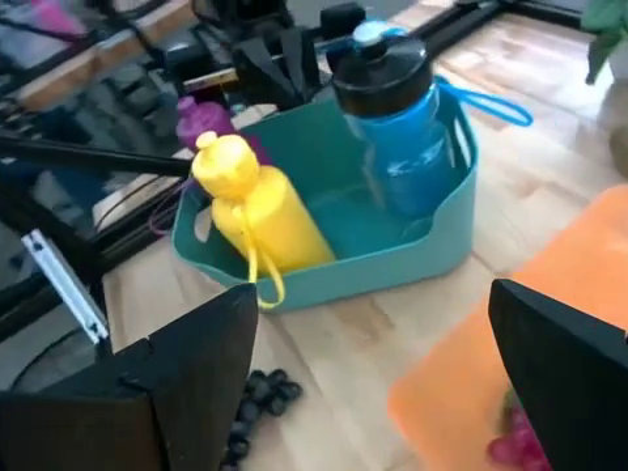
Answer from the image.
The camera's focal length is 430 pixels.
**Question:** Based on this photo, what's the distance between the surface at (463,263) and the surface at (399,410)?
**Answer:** 14.9 cm

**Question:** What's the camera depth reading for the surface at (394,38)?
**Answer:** 27.9 cm

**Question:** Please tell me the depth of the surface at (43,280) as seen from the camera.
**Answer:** 61.3 cm

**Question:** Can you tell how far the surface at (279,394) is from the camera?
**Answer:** 36.9 cm

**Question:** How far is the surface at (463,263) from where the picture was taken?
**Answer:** 39.8 cm

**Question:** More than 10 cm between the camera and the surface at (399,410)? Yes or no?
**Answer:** yes

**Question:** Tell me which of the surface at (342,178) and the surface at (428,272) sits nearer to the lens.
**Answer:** the surface at (428,272)

